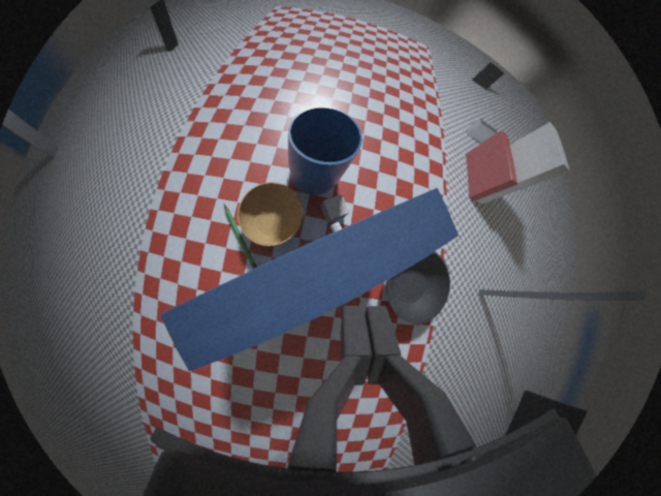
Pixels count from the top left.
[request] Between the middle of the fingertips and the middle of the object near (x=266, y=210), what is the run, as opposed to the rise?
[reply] 0.12 m
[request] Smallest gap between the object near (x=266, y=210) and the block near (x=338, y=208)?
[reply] 0.03 m
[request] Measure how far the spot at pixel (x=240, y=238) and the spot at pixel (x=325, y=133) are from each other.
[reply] 0.20 m
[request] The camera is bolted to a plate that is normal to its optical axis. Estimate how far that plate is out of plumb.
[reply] 78 degrees
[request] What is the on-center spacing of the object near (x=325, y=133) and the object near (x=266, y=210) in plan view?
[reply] 0.10 m
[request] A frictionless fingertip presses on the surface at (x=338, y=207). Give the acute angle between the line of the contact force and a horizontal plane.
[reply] 90 degrees
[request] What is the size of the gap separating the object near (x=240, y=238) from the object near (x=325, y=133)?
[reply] 0.11 m
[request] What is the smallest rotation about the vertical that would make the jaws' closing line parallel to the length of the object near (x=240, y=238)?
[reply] 58 degrees
